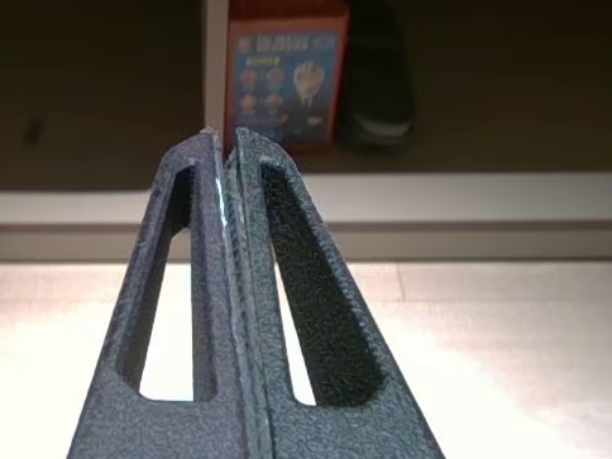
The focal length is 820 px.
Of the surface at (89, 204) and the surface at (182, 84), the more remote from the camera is the surface at (182, 84).
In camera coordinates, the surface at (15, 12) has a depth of 115.1 cm.
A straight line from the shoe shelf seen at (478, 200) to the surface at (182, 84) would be 40.0 cm long.
